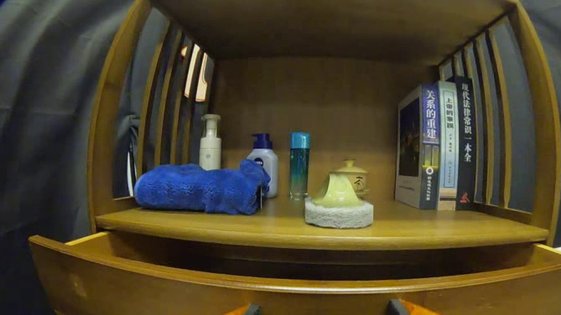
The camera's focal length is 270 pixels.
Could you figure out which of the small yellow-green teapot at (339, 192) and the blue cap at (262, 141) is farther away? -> The blue cap lies farther out.
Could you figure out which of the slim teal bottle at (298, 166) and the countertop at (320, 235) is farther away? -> The slim teal bottle lies farther out.
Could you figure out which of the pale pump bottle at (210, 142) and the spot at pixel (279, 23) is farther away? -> The pale pump bottle at (210, 142) lies farther out.
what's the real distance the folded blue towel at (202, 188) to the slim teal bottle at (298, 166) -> ~25.9 centimeters
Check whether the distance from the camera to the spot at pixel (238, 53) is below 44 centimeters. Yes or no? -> no
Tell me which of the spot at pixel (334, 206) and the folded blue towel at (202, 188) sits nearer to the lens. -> Going with the spot at pixel (334, 206).
